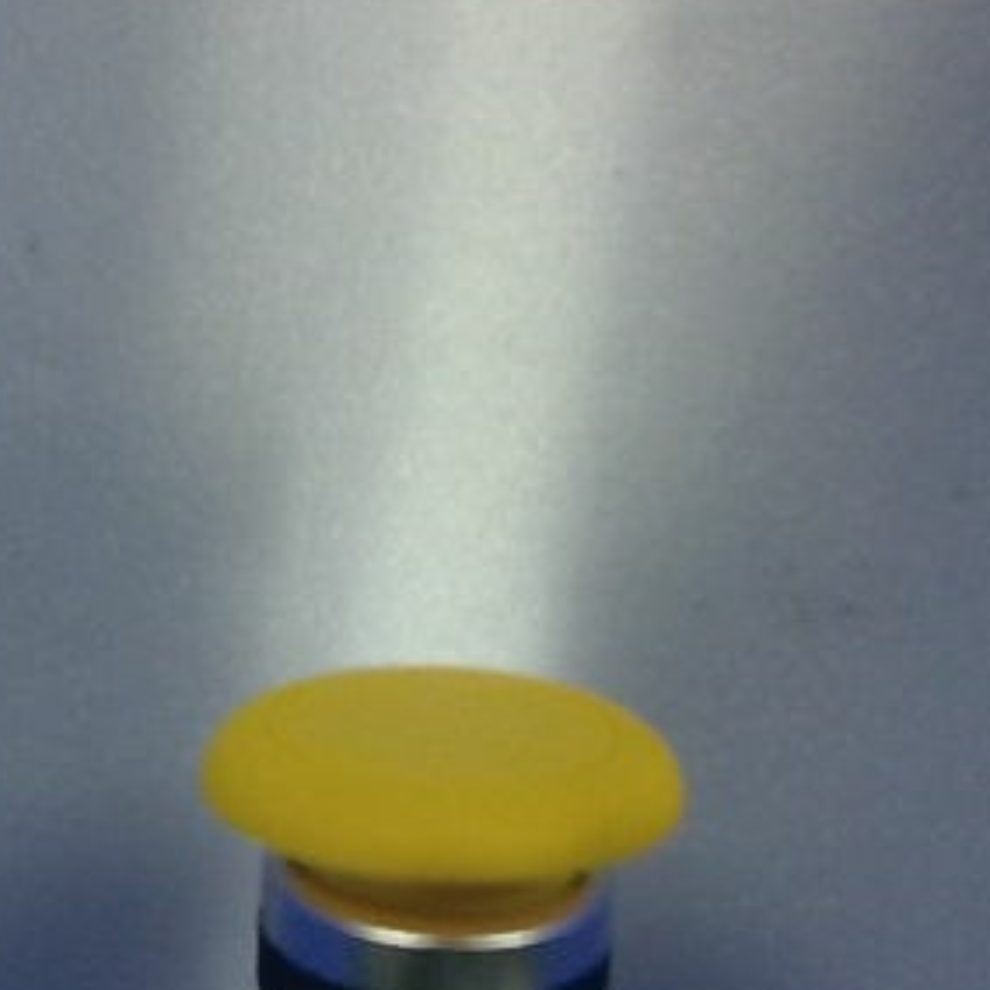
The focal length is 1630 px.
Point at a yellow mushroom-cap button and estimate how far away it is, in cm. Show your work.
Position in the image: (414, 774)
Opposite edges: (204, 776), (680, 776)
Size in the image = 680 - 204 = 476 px
True size ≈ 4.5 cm
Depth = focal length * true size / size in the image = 1630 * 4.5 / 476 = 15.4 cm
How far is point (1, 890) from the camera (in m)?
0.188
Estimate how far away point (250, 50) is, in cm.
16.7
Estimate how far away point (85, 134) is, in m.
0.169
